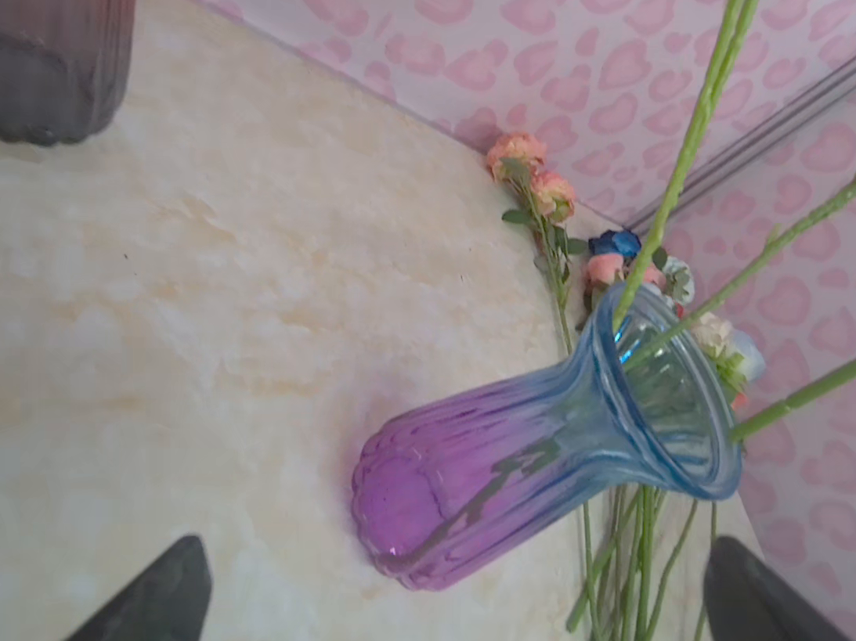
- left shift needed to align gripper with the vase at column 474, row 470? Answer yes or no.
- No
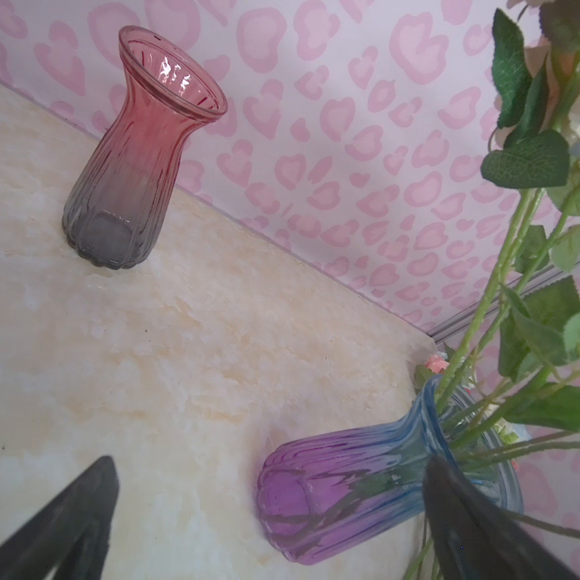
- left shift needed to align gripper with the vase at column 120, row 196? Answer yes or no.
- Yes
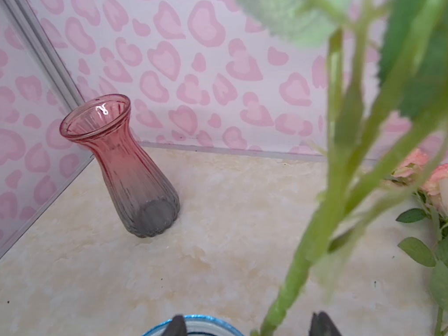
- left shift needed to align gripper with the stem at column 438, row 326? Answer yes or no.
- No
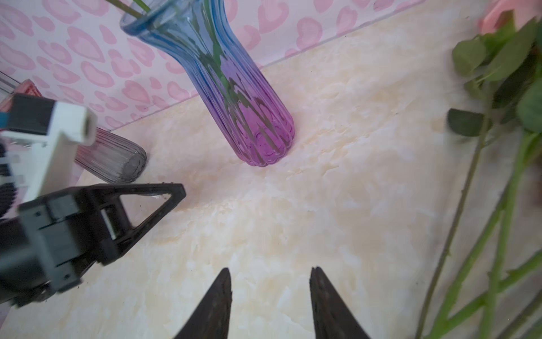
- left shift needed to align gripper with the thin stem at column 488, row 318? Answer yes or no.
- No
